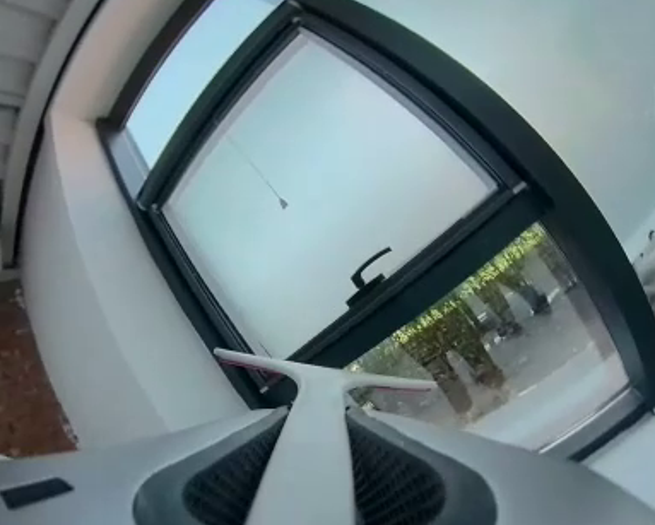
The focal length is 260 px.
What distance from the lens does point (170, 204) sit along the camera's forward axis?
2.960ft

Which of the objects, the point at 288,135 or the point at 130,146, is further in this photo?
the point at 130,146

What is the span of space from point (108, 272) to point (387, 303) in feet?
2.590

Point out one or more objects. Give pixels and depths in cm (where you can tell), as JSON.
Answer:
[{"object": "handle", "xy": [365, 289], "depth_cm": 62.8}, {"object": "crossbar", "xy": [324, 375]}]

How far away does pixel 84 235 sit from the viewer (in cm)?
61.7

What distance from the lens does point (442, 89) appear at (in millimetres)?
487

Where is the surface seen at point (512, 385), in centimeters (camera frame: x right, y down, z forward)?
(50.3, 32.5, 56.8)

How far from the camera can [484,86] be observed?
17.62 inches

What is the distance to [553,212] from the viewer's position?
451 mm

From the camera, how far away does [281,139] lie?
0.720 meters

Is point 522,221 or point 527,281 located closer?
point 522,221

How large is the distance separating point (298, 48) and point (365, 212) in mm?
582

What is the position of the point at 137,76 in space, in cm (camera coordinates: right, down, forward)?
(-91.1, -93.1, 93.2)

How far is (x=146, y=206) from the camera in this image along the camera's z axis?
0.821m

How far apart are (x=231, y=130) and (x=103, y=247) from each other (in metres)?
0.562

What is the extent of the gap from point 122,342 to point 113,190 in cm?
67.4

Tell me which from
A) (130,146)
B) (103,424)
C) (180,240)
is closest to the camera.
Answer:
(103,424)

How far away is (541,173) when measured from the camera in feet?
1.395
